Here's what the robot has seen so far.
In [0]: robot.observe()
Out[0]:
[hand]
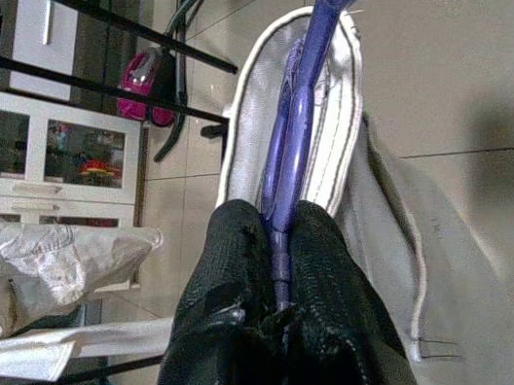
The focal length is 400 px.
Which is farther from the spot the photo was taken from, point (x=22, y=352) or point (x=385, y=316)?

point (x=22, y=352)

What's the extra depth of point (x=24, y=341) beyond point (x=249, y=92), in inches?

21.0 in

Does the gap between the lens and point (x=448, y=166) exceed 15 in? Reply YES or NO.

YES

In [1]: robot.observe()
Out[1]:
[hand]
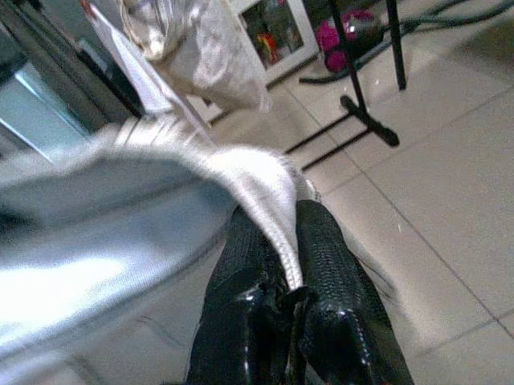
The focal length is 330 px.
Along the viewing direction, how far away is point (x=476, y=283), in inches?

28.4 in

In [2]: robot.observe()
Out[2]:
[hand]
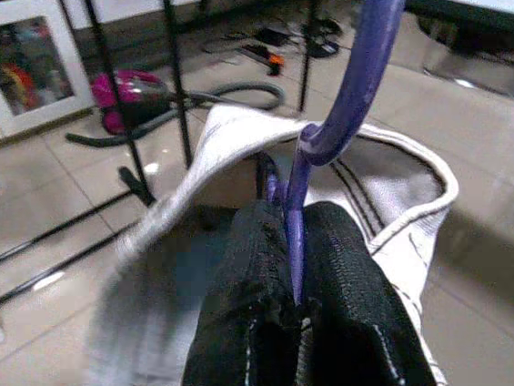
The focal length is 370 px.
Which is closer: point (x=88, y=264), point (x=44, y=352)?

point (x=44, y=352)

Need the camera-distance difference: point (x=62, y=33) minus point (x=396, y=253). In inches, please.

43.0 in

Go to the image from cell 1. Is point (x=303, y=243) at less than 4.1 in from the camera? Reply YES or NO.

YES

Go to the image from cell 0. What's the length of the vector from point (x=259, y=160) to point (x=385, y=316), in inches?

2.7 in

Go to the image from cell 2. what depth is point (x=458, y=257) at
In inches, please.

36.4 in

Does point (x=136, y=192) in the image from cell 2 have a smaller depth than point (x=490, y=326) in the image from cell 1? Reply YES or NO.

NO

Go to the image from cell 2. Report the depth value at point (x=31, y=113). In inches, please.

49.8 in

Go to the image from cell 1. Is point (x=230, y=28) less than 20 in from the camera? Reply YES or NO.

NO

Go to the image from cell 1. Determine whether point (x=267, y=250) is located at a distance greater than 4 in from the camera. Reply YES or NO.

NO

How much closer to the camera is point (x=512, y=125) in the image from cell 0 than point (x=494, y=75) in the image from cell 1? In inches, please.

14.1 in

